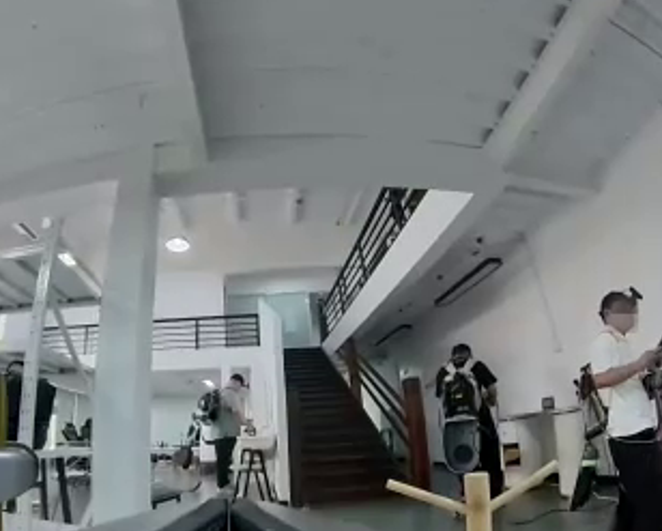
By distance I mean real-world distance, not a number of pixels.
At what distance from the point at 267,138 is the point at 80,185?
1272 mm

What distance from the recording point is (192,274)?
6456mm

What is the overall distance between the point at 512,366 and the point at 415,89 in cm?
325.2

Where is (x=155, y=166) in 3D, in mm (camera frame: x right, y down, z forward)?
(-1073, -687, 1911)

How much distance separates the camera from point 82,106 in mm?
1556

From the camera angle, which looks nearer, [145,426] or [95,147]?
[145,426]

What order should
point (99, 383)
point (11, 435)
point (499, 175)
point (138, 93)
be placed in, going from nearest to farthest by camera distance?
point (11, 435)
point (99, 383)
point (138, 93)
point (499, 175)

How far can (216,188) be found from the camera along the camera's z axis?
2.098 m

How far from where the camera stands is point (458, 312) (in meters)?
4.818

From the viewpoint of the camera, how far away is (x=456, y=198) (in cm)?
283.7

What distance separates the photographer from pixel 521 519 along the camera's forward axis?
6.293 feet

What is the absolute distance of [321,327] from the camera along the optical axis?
6585mm

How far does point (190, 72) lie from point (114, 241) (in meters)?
0.978

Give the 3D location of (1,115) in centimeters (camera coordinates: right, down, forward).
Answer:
(-187.2, -109.1, 133.7)

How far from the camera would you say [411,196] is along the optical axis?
13.485 ft

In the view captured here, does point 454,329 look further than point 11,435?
Yes

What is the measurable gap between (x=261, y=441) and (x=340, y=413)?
5.191 ft
